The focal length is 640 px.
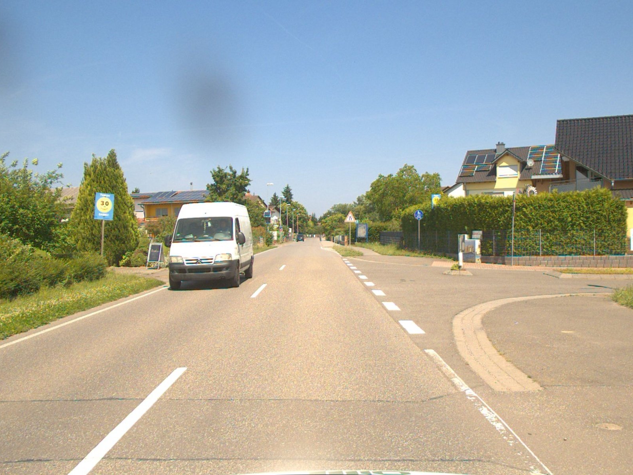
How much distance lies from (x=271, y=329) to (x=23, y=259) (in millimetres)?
8542

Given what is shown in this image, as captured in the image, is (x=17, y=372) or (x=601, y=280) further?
(x=601, y=280)

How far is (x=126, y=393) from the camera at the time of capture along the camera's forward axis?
6.16m

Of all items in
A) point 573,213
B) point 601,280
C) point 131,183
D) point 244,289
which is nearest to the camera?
point 244,289

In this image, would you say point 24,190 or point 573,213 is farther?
point 573,213

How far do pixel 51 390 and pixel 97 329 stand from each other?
14.4 feet

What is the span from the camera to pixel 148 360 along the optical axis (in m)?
7.81

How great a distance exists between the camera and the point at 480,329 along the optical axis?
10.2m

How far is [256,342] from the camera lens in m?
8.93

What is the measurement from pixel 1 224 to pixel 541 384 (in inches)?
620

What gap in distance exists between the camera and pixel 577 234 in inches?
1209

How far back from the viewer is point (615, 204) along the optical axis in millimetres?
30260

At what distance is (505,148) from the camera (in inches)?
3002

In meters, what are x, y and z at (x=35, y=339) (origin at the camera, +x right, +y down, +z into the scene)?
(-4.29, 1.48, 9.83)

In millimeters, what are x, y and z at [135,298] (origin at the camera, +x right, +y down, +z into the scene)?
(-4512, 1438, 15955)

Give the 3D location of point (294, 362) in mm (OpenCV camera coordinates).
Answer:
(-252, 1408, 7552)

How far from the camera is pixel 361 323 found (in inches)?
427

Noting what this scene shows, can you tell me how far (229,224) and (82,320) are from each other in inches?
340

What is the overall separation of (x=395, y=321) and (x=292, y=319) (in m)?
1.82

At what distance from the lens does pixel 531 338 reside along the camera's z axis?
30.0 feet

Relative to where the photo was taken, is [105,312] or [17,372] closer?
[17,372]

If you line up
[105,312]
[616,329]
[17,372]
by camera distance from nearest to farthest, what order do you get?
[17,372] < [616,329] < [105,312]

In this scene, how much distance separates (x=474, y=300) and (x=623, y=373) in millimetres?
8082
